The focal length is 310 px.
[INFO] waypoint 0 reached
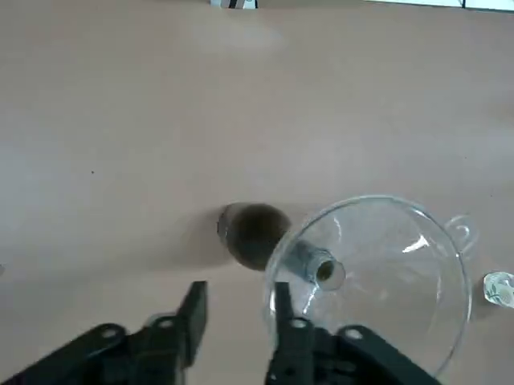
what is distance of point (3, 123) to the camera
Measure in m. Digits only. 0.438
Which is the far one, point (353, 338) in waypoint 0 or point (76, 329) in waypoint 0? point (76, 329) in waypoint 0
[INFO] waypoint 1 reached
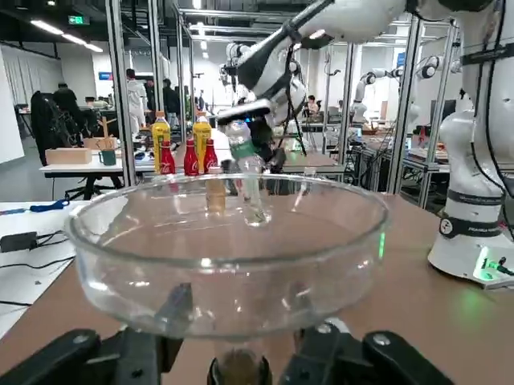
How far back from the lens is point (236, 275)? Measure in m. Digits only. 0.080
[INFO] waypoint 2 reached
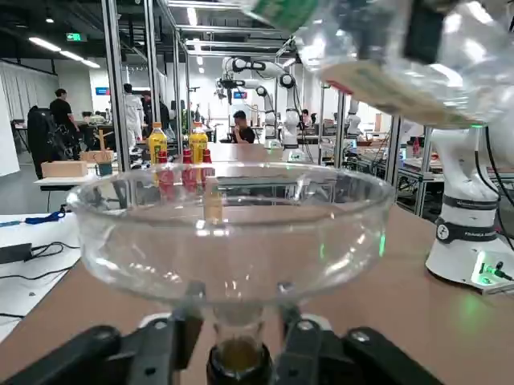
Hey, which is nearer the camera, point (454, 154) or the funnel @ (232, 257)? funnel @ (232, 257)
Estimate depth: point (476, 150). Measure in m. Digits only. 0.675
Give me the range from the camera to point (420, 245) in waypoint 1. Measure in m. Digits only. 0.920
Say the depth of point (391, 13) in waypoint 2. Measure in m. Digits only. 0.234
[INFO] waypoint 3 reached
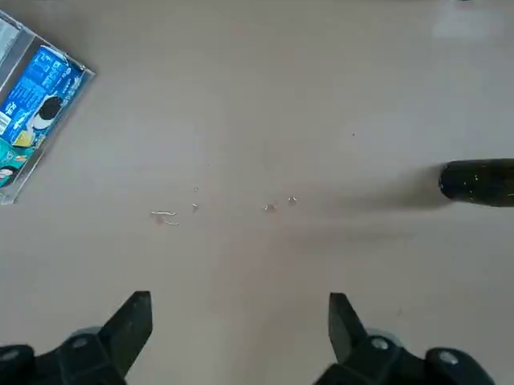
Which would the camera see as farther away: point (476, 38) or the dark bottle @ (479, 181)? point (476, 38)
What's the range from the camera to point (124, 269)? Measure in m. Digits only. 0.641
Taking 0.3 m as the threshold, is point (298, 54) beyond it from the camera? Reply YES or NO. YES.
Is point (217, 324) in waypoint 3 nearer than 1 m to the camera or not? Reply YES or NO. YES.
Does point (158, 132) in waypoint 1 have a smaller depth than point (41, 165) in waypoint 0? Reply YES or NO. NO.
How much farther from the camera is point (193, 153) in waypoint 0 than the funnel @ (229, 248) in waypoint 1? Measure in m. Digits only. 0.321
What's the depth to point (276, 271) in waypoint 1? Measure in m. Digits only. 0.082
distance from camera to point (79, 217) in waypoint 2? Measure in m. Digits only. 0.095
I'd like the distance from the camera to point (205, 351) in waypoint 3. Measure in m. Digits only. 0.663
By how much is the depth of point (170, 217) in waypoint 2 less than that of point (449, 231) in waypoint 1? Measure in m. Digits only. 0.582
